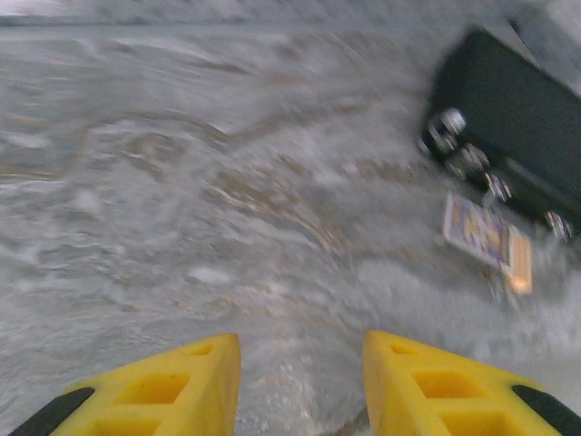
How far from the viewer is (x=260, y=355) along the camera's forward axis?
0.906ft

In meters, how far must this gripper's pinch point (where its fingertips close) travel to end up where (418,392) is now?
0.04

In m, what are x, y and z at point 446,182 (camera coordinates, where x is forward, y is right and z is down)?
(0.425, 0.181, -0.044)

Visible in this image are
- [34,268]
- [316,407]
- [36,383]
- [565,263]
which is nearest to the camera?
[36,383]

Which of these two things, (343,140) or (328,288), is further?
(343,140)

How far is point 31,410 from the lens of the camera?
21.7 centimetres

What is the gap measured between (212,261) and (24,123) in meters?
0.19

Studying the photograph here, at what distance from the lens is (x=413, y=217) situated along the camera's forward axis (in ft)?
1.26

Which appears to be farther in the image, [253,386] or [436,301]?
[436,301]

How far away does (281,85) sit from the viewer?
1.293ft

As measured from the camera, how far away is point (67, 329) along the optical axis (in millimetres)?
239

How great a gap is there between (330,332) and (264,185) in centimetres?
14.5

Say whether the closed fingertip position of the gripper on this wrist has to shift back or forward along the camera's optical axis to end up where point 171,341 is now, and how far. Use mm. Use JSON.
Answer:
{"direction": "forward", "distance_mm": 165}

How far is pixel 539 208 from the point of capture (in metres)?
0.42

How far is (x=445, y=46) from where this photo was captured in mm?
546

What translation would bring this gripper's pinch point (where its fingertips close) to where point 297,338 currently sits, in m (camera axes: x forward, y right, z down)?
(0.198, 0.001, 0.063)

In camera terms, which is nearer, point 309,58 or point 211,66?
point 211,66

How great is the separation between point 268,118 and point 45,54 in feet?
0.68

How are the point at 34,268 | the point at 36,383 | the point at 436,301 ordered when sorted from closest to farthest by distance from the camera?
1. the point at 36,383
2. the point at 34,268
3. the point at 436,301

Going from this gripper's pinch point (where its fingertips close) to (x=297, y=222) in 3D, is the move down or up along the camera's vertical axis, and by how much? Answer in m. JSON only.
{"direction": "up", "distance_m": 0.032}

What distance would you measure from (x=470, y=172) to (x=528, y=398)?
39.8 centimetres

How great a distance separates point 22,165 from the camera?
0.883 feet

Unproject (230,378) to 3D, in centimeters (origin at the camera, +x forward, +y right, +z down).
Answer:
(8.3, -1.5, 3.7)

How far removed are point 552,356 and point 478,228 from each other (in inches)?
6.13

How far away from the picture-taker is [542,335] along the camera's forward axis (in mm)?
383

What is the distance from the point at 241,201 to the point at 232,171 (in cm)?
3.1

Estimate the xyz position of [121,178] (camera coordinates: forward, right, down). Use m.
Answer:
(0.292, -0.143, -0.033)
